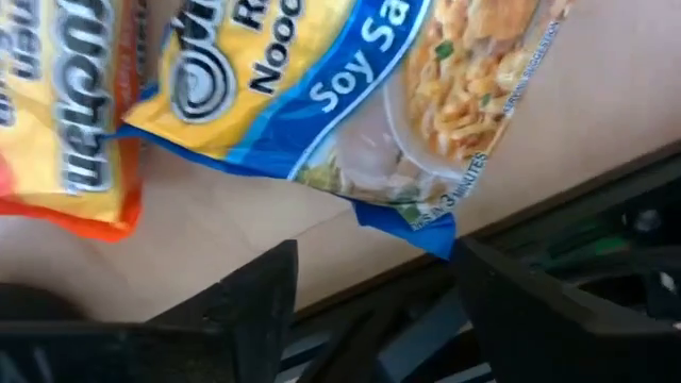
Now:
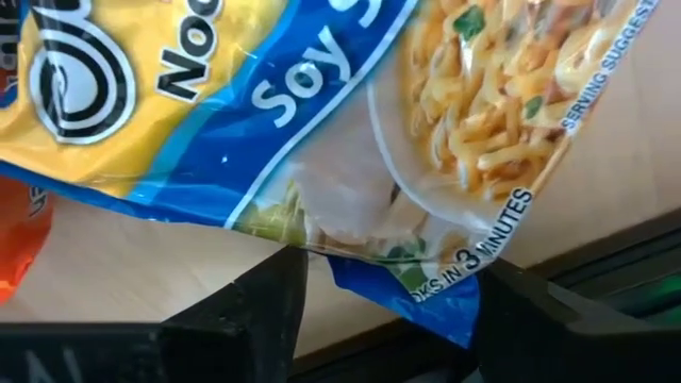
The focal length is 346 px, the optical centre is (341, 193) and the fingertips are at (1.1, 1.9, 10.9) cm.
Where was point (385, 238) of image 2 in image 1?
[393, 186]
